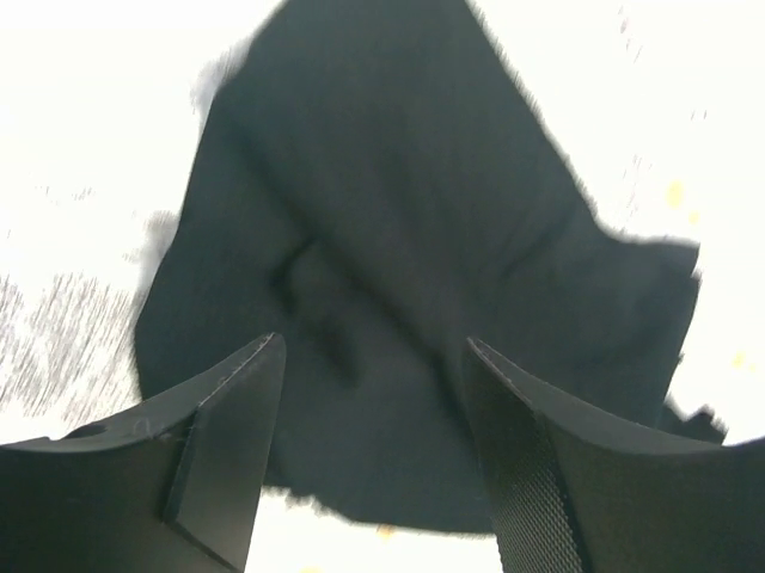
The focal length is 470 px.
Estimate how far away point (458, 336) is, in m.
0.33
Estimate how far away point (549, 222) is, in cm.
34.0
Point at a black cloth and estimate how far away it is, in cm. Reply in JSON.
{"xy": [384, 211], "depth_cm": 27.7}
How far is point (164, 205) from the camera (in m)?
0.22
